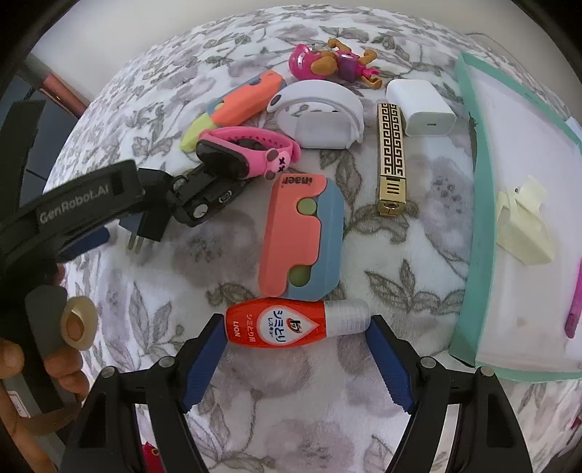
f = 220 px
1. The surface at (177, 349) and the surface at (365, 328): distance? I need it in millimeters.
roughly 129 millimeters
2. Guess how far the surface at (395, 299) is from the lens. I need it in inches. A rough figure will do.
roughly 5 inches
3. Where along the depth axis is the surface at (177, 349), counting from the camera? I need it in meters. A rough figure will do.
roughly 0.14 meters
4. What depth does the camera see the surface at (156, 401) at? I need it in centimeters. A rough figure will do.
roughly 5 centimeters
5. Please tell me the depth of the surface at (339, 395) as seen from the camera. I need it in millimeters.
roughly 113 millimeters
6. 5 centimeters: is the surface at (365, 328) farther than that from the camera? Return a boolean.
true
